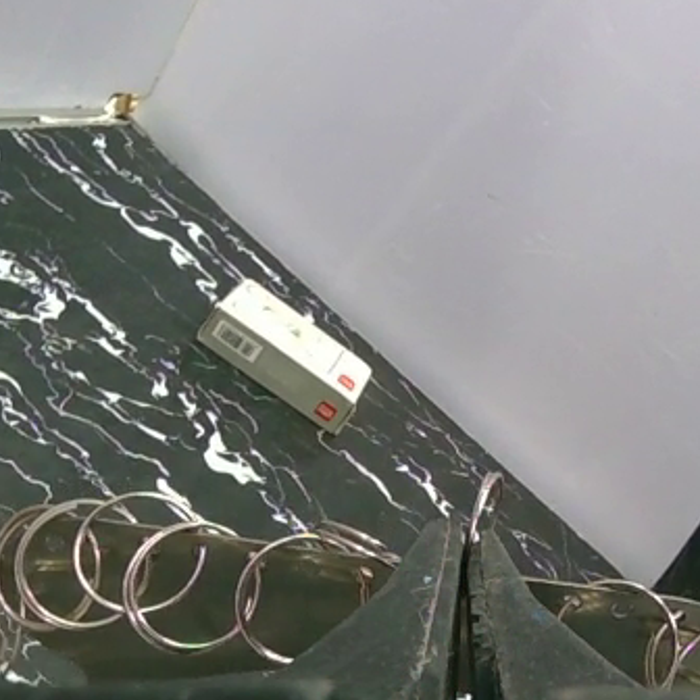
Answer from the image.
I need the approach-axis distance from the fingertips to the small white box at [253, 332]. Tell me briefly.
Answer: 32.1 cm.
Which way is the small white box from the fingertips, left or right, and how far? Tell me briefly.
Answer: Maybe 14.6 cm left.
